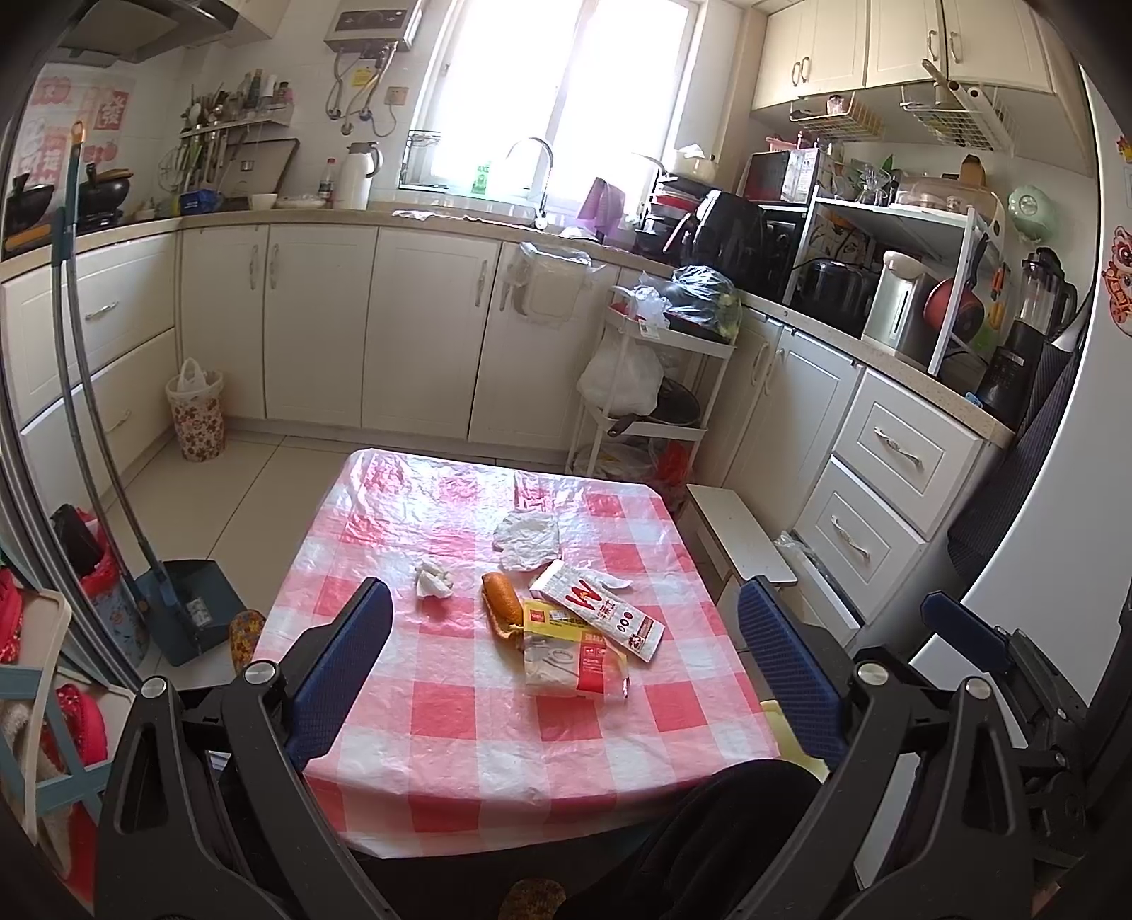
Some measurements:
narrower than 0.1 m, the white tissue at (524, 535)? Yes.
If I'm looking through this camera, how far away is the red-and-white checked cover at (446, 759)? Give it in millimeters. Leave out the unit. 273
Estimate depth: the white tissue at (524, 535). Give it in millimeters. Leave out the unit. 546
